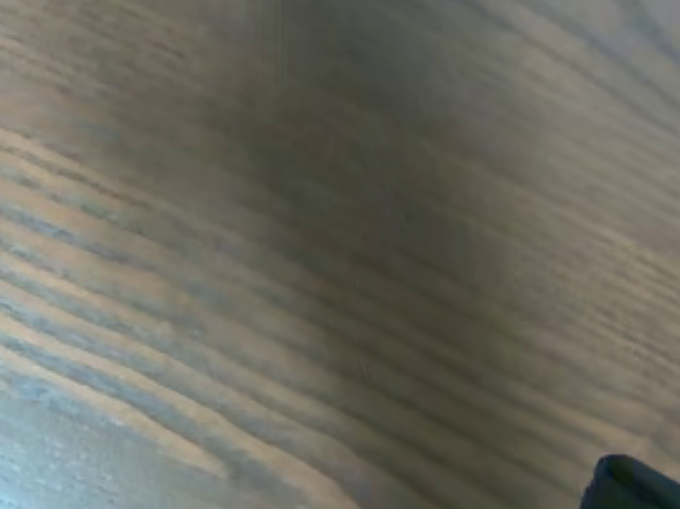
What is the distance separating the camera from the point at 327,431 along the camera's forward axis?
0.290 meters

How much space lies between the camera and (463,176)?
12.49 inches

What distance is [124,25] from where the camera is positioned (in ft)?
0.903

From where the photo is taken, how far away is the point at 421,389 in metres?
0.304

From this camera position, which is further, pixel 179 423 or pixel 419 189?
pixel 419 189

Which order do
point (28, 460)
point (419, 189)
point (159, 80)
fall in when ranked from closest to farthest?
1. point (28, 460)
2. point (159, 80)
3. point (419, 189)

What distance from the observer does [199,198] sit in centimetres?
28.0

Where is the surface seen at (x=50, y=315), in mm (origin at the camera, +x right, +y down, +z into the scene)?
(-97, 21, 258)

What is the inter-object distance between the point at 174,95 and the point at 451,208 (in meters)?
0.113

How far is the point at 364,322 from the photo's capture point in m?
0.298

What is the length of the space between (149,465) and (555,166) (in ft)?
0.631

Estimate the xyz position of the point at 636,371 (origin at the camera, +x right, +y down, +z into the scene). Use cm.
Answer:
(11.2, 4.5, 33.6)

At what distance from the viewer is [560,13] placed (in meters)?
0.340

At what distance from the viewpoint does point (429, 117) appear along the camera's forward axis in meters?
0.314

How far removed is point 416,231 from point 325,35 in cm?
8.1

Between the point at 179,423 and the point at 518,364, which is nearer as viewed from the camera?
the point at 179,423

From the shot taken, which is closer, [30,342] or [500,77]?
[30,342]

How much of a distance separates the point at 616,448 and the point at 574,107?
133 mm

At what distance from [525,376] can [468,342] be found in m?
0.026

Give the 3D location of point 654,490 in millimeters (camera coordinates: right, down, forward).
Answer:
(31, 24, 89)

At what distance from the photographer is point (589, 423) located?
0.327 meters

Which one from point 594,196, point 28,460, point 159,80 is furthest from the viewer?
point 594,196

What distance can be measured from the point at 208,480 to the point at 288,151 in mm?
119
